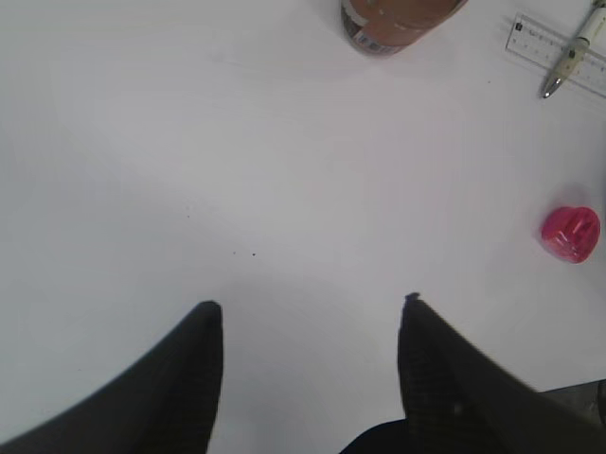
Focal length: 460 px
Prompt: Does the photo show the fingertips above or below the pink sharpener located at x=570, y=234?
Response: Below

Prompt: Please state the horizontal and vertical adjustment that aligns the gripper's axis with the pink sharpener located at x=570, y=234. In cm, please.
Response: Right by 19.3 cm and down by 6.7 cm

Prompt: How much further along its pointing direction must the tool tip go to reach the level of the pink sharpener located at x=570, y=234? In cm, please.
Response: 21.7 cm

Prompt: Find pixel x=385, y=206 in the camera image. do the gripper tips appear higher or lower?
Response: Lower

